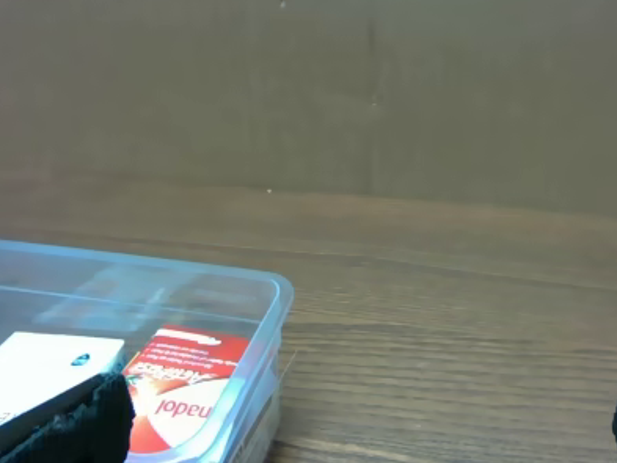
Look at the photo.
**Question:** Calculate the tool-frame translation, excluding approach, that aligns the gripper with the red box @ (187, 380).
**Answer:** Shift 0.092 m to the left and 0.114 m down.

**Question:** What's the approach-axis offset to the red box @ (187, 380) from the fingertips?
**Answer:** I'd say 0.129 m.

